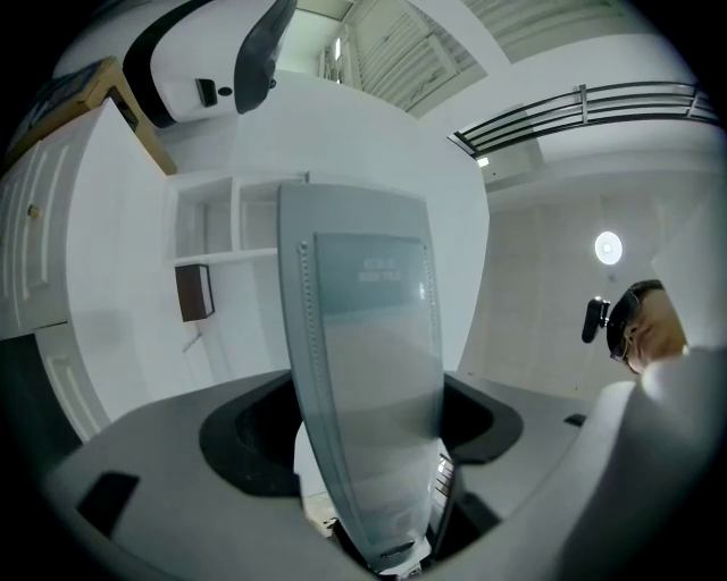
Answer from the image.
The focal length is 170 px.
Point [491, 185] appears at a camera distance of 2.55 m.
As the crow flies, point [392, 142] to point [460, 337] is 1.96 m.
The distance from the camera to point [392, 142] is 1.03 m.
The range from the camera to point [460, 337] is 1.72 m.
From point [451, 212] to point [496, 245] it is 2.68 m.
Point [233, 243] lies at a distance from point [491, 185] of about 3.98 m.
